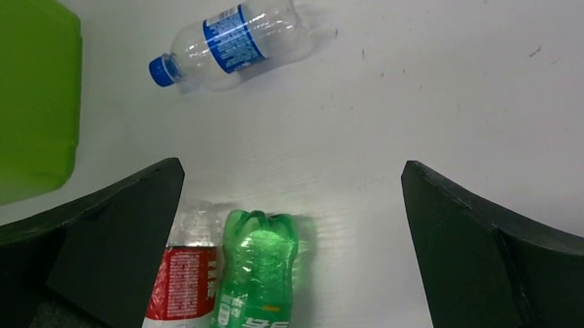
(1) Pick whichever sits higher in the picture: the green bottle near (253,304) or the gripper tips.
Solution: the gripper tips
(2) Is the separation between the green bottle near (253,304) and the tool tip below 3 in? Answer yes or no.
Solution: no
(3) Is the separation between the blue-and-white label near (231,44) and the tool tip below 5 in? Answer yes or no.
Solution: no
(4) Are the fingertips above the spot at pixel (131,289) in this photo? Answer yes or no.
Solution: yes
